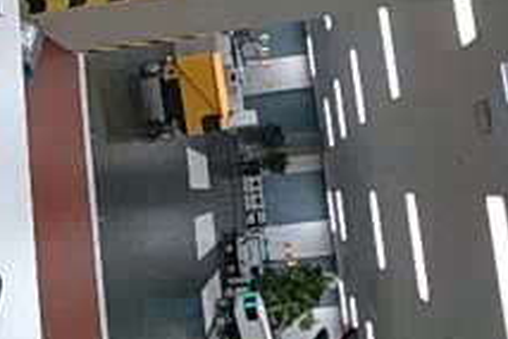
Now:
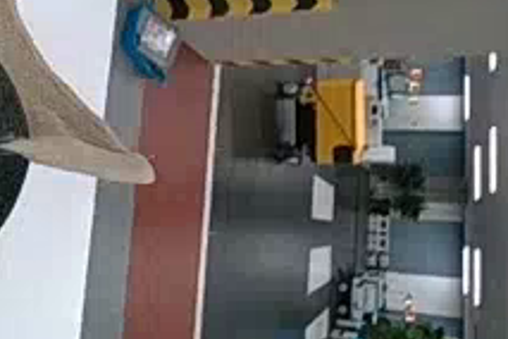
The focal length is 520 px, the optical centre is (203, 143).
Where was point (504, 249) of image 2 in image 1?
[359, 186]
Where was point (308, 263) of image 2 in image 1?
[194, 232]
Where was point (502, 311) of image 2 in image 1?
[364, 240]
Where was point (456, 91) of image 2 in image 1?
[301, 51]
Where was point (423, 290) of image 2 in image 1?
[298, 236]
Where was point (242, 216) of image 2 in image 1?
[126, 197]
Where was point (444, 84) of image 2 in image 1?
[290, 46]
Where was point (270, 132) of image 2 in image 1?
[140, 112]
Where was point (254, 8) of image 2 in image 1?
out of view
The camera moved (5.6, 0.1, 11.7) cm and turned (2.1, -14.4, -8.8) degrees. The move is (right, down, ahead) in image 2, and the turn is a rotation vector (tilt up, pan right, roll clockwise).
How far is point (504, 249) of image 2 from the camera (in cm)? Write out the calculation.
Same point in image 1: (359, 186)
Lens distortion: small
Without the rotation = (359, 186) rotated by (-2.1, 14.4, 8.8) degrees = (506, 249)
Shift in x = 506 - 504 = 2 px, too small to triangulate
Estimated depth ≈ 862.8 cm
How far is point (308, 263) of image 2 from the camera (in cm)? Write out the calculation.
Same point in image 1: (194, 232)
Lens distortion: small
Without the rotation = (194, 232) rotated by (-2.1, 14.4, 8.8) degrees = (311, 262)
Shift in x = 311 - 308 = 3 px, too small to triangulate
Estimated depth ≈ 641.5 cm
